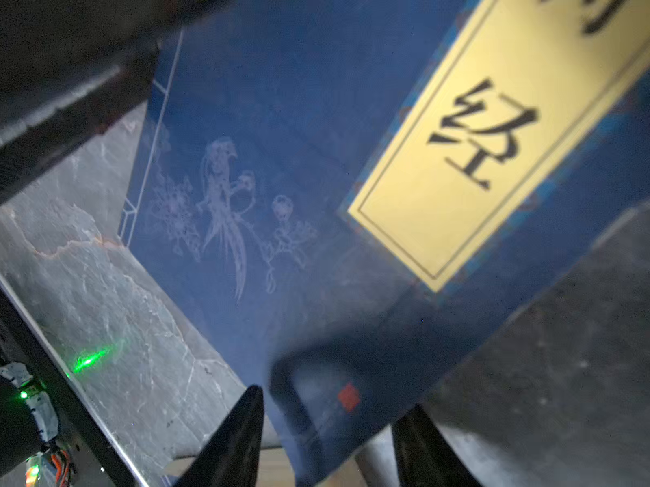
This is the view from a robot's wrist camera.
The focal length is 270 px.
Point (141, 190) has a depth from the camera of 12.3 cm.
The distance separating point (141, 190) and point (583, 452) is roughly 17.6 cm.
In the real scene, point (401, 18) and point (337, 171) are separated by 3.6 cm, point to point.
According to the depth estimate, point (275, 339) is 10.6 cm from the camera.
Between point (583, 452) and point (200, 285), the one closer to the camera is point (583, 452).
